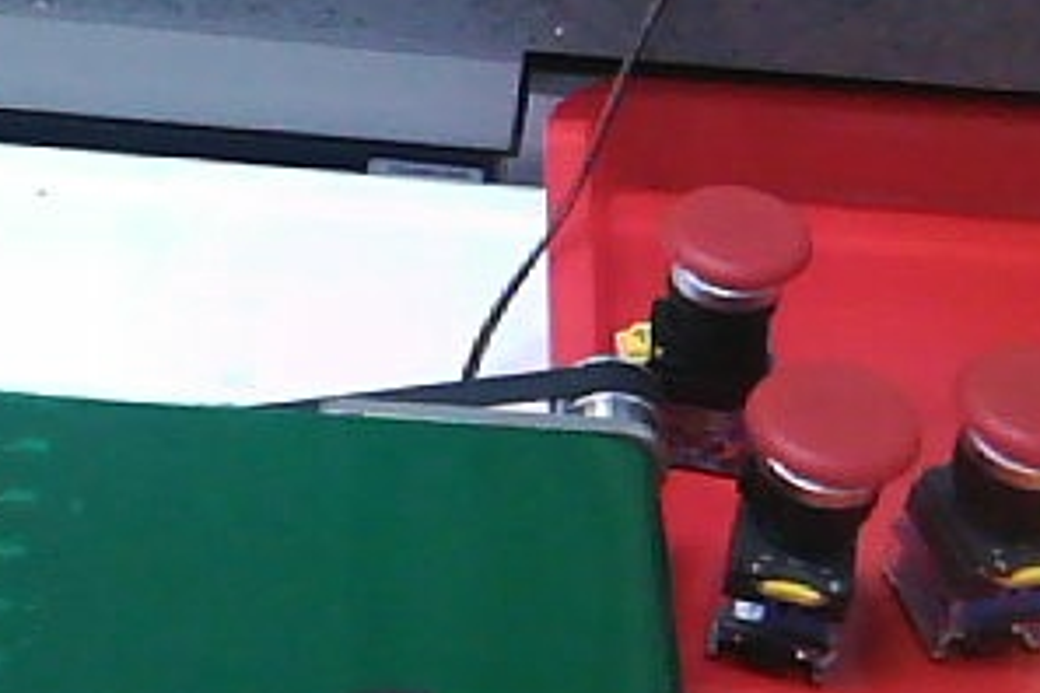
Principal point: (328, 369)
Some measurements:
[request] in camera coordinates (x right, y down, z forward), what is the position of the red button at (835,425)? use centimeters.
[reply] 11.2, 1.2, 38.3
